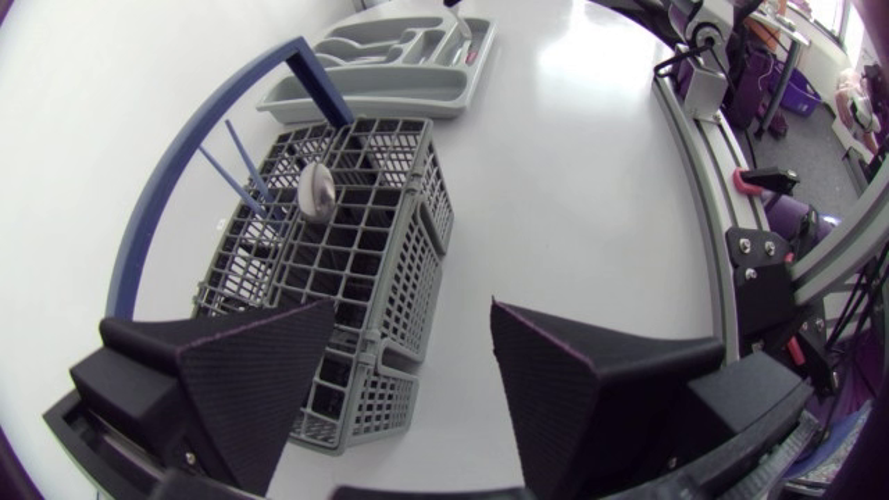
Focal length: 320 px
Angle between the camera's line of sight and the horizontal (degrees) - 61 degrees
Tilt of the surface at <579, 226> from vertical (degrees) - 90 degrees
